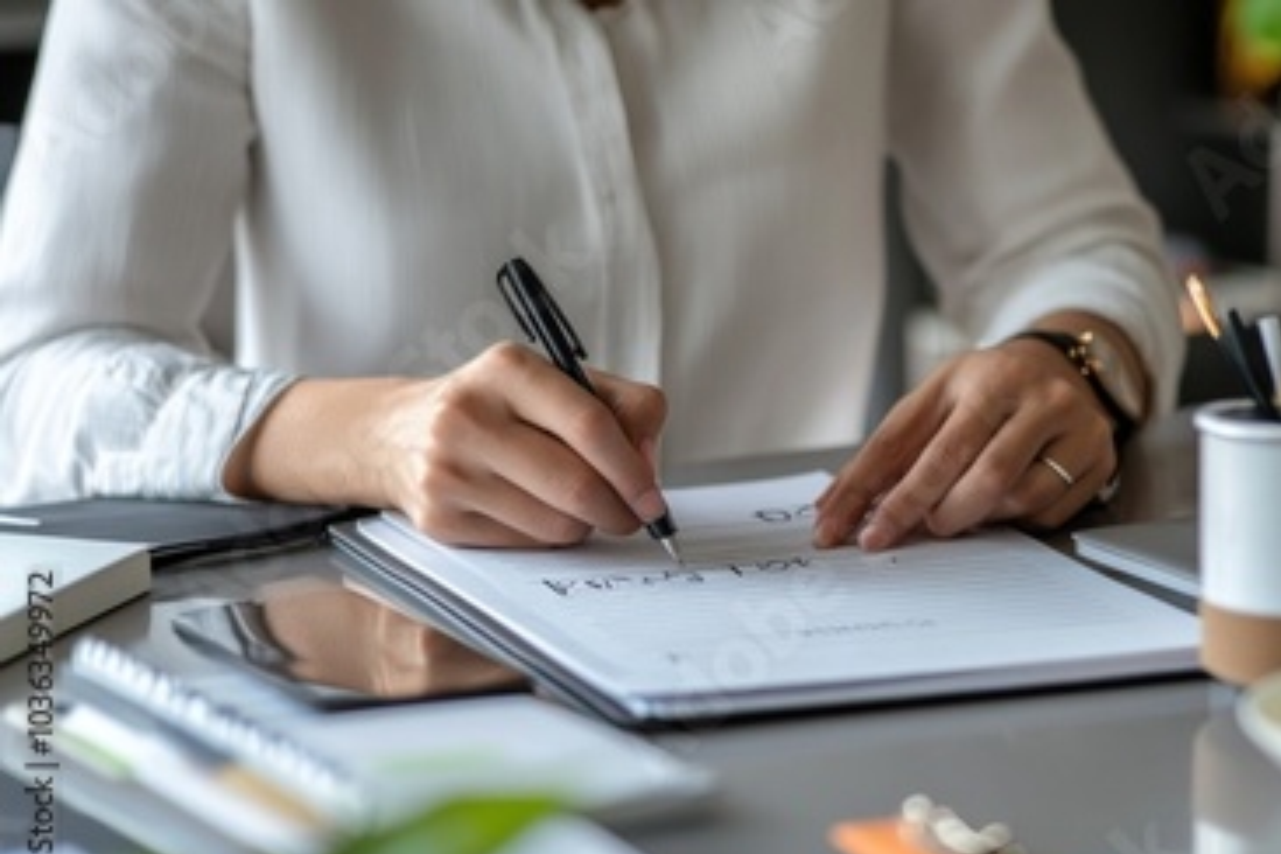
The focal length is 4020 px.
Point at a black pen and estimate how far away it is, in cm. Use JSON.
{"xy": [561, 351], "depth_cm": 157.7}
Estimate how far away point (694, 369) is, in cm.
202.8
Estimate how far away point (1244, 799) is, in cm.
126.9
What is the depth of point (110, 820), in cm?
126.1
